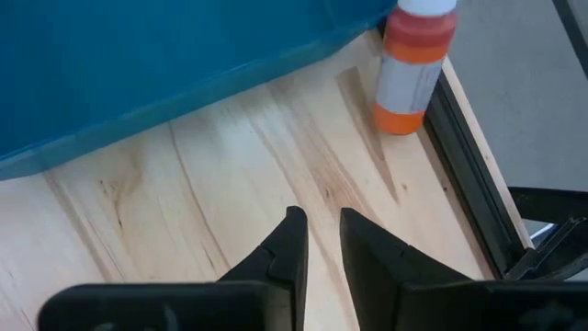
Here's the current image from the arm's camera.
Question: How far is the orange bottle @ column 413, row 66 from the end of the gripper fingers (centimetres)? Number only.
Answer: 12

